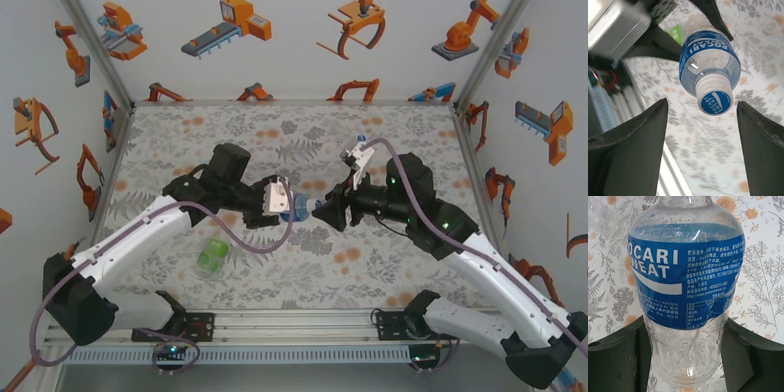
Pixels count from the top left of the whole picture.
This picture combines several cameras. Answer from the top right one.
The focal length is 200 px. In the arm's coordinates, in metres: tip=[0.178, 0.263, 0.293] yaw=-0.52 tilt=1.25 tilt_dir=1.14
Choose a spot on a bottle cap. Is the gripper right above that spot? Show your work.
Bottle cap: at (714, 101)
Spot straight below the gripper: (706, 107)
Error right in the picture ≈ 0.008 m
Error up in the picture ≈ 0.004 m
Picture right, in the arm's axes = (cos(yaw), sin(yaw)) = (cos(-0.52), sin(-0.52)) = (0.868, -0.497)
Picture up, in the arm's axes = (-sin(yaw), cos(yaw)) = (0.497, 0.868)
Move = error right × picture right + error up × picture up = 0.008 × (0.868, -0.497) + 0.004 × (0.497, 0.868) = (0.009, -0.001) m
Target = tip + move = (0.178, 0.263) + (0.009, -0.001) = (0.187, 0.262) m
Length of the move = √(0.009² + (-0.001)²) = 0.009 m
Lined up (within 0.02 m)? 0.009 < 0.02, so yes
